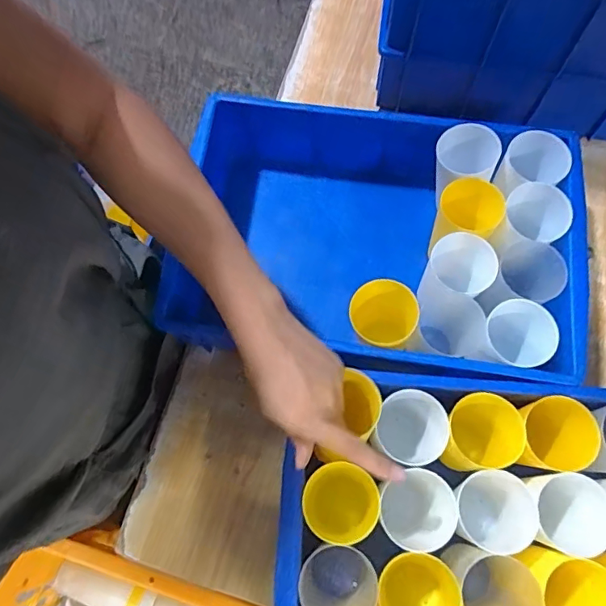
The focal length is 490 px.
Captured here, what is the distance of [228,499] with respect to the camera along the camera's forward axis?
52.0 centimetres

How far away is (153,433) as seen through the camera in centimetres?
54.2

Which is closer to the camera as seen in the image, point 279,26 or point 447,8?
point 447,8

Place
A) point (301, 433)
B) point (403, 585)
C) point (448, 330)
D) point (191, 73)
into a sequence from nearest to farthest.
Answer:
point (301, 433)
point (403, 585)
point (448, 330)
point (191, 73)

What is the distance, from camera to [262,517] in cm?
51.3

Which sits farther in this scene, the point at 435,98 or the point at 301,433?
the point at 435,98

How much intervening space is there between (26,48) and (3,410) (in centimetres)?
22.5

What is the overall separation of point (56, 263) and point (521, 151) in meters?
0.482

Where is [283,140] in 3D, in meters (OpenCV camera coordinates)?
(-0.025, -0.205, 0.620)

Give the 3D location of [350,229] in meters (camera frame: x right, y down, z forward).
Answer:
(0.058, -0.090, 0.604)

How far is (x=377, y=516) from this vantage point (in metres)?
0.411

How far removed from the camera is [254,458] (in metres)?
0.533

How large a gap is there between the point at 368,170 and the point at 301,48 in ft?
0.776

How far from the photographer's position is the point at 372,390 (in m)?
0.429

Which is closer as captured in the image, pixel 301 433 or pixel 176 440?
pixel 301 433

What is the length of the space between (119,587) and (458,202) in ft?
1.997

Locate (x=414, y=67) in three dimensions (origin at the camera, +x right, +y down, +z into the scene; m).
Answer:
(0.136, -0.288, 0.600)

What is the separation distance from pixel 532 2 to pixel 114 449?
1.938 ft

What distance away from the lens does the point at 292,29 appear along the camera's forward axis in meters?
1.661

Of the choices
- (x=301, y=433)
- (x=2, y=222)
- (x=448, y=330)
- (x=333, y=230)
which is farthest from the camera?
(x=333, y=230)

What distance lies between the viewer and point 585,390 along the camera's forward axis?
0.438 metres

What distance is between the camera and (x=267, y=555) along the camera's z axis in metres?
0.500

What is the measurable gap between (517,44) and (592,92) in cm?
10.7
